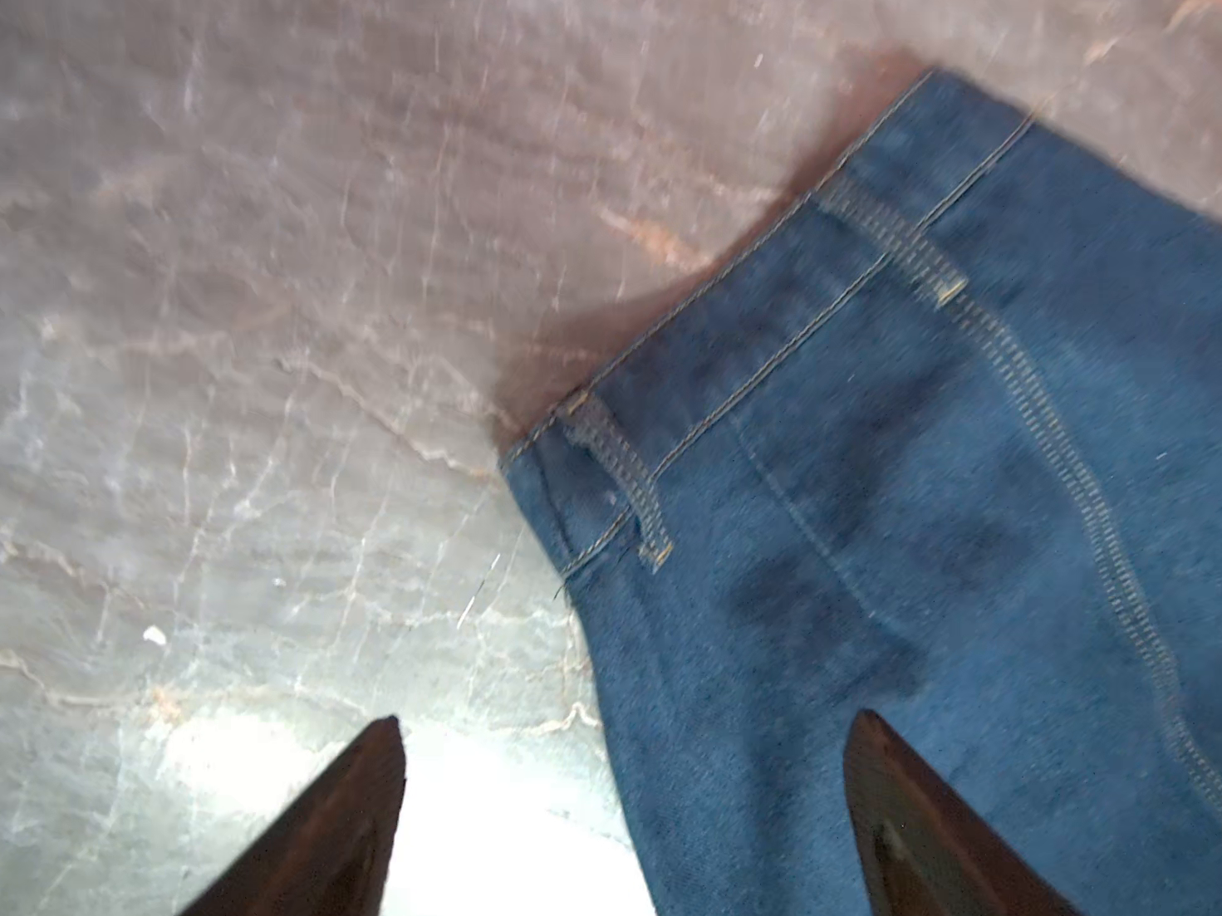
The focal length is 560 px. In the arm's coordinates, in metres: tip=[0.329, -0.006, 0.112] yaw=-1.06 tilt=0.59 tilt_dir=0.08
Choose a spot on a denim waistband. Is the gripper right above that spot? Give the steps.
Denim waistband: pixel (660, 394)
Where the gripper would land: (535, 601)
Gap right in the image ~ 0.044 m
Gap up in the image ~ 0.070 m
Image right, in the arm's axes = (cos(yaw), sin(yaw)) = (cos(-1.06), sin(-1.06)) = (0.489, -0.872)
Image up, in the arm's axes = (-sin(yaw), cos(yaw)) = (0.872, 0.489)
Move = gap right * image right + gap up * image up = 0.044 * (0.489, -0.872) + 0.070 * (0.872, 0.489) = (0.083, -0.004) m
Target = tip + move = (0.329, -0.006) + (0.083, -0.004) = (0.412, -0.010) m
Distance to move = sqrt(0.083**2 + (-0.004)**2) = 0.083 m
Lined up (within 0.02 m)? 0.083 >= 0.02, so no
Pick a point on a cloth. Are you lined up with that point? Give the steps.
Cloth: pixel (975, 477)
Where the gripper would land: (535, 601)
Gap right in the image ~ 0.159 m
Gap up in the image ~ 0.040 m
Image right, in the arm's axes = (cos(yaw), sin(yaw)) = (cos(-1.06), sin(-1.06)) = (0.489, -0.872)
Image up, in the arm's axes = (-sin(yaw), cos(yaw)) = (0.872, 0.489)
Move = gap right * image right + gap up * image up = 0.159 * (0.489, -0.872) + 0.040 * (0.872, 0.489) = (0.113, -0.119) m
Target = tip + move = (0.329, -0.006) + (0.113, -0.119) = (0.442, -0.125) m
Distance to move = sqrt(0.113**2 + (-0.119)**2) = 0.164 m
Lined up (within 0.02 m)? 0.164 >= 0.02, so no
